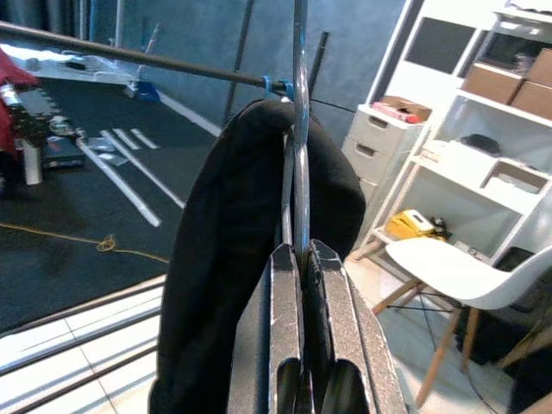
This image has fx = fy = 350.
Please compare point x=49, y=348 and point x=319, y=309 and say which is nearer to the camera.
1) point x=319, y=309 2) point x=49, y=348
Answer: 1)
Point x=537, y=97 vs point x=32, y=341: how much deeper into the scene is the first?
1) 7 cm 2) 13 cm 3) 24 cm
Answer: 3)
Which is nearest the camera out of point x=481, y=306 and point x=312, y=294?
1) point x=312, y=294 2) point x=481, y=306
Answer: 1)
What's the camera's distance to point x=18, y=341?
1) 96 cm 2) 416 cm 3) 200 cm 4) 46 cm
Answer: 1)
